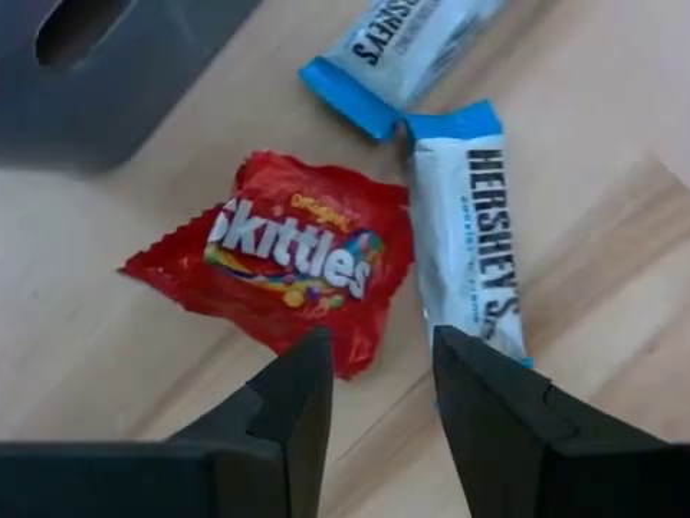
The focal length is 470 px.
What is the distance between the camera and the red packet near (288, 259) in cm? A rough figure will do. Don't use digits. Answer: Thirteen centimetres.
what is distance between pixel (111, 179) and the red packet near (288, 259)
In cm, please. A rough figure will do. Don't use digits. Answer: Seven centimetres.
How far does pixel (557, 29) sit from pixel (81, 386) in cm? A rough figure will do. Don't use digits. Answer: Twenty centimetres.
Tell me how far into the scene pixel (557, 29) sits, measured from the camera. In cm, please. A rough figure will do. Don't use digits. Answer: Fifteen centimetres.
